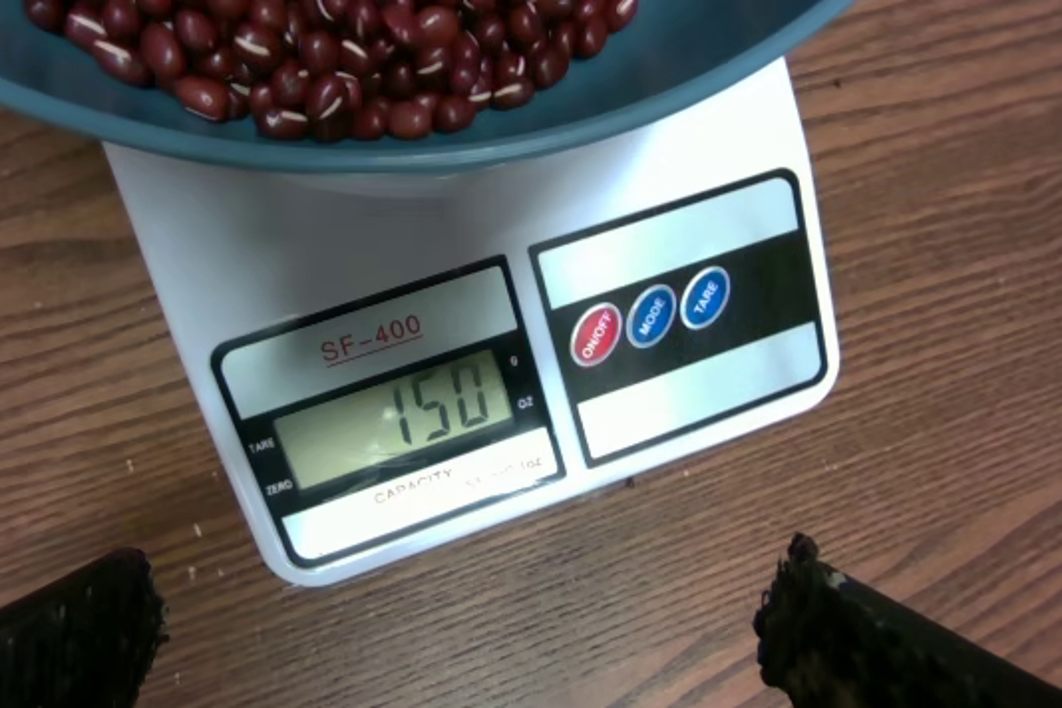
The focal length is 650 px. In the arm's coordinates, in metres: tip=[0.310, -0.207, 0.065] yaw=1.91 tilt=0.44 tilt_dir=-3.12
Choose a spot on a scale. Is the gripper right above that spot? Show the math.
Scale: pixel (673, 430)
Where the gripper would land: (436, 493)
Offset right in the picture ≈ 0.059 m
Offset up in the picture ≈ 0.014 m
Picture right, in the arm's axes = (cos(yaw), sin(yaw)) = (cos(1.91), sin(1.91)) = (-0.333, 0.943)
Picture up, in the arm's axes = (-sin(yaw), cos(yaw)) = (-0.943, -0.333)
Move = offset right · picture right + offset up · picture up = 0.059 · (-0.333, 0.943) + 0.014 · (-0.943, -0.333) = (-0.033, 0.051) m
New position = tip + move = (0.310, -0.207) + (-0.033, 0.051) = (0.277, -0.156) m
Length of the move = √((-0.033)² + 0.051²) = 0.061 m
Lined up (within 0.02 m)? 0.061 ≥ 0.02, so no
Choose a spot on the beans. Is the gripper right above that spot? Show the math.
Beans: pixel (335, 48)
Where the gripper would land: (436, 493)
Offset right in the picture ≈ -0.021 m
Offset up in the picture ≈ 0.083 m
Picture right, in the arm's axes = (cos(yaw), sin(yaw)) = (cos(1.91), sin(1.91)) = (-0.333, 0.943)
Picture up, in the arm's axes = (-sin(yaw), cos(yaw)) = (-0.943, -0.333)
Move = offset right · picture right + offset up · picture up = -0.021 · (-0.333, 0.943) + 0.083 · (-0.943, -0.333) = (-0.071, -0.047) m
New position = tip + move = (0.310, -0.207) + (-0.071, -0.047) = (0.239, -0.254) m
Length of the move = √((-0.071)² + (-0.047)²) = 0.085 m
Lined up (within 0.02 m)? 0.085 ≥ 0.02, so no
